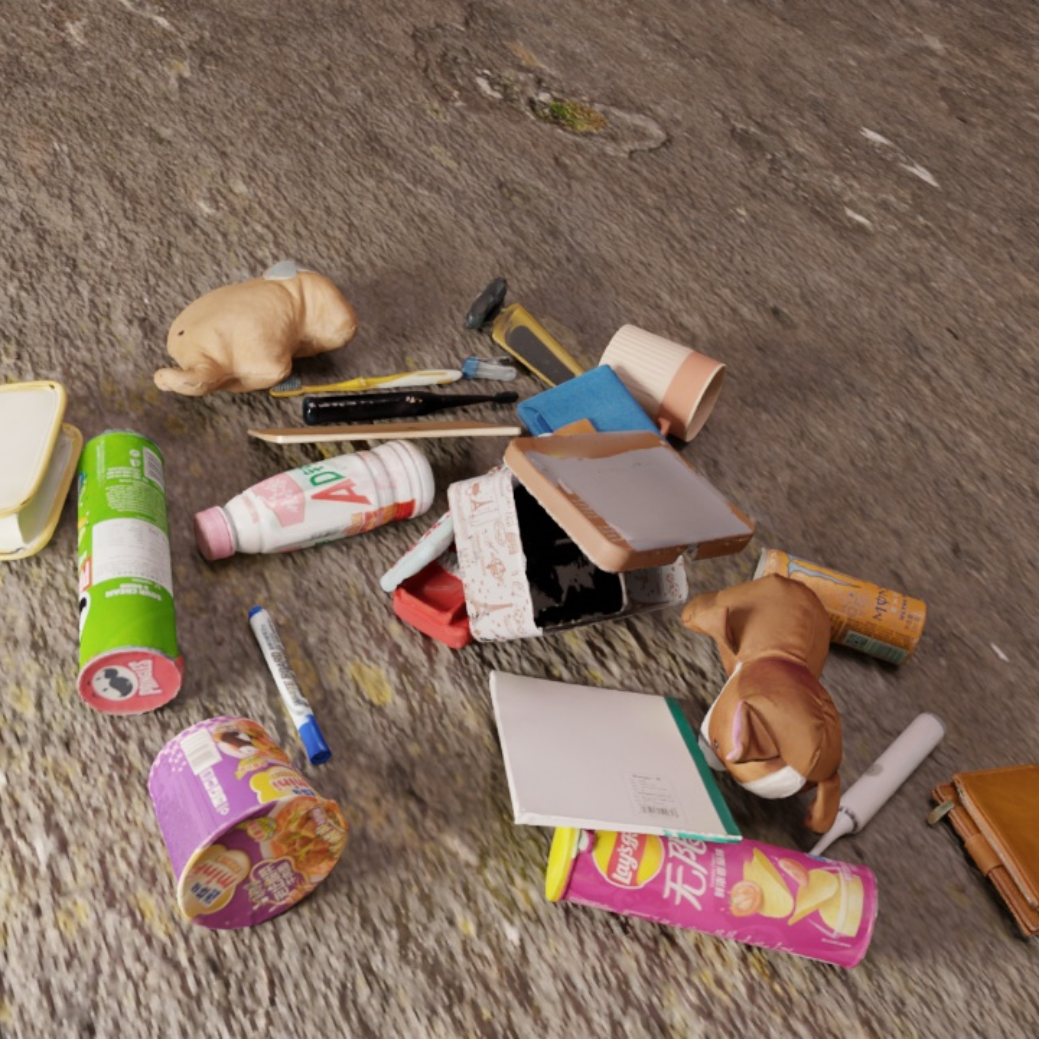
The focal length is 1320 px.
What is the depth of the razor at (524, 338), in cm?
132.9
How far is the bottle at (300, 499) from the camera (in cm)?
108.9
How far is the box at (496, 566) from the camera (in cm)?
108.6
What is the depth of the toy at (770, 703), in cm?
99.1
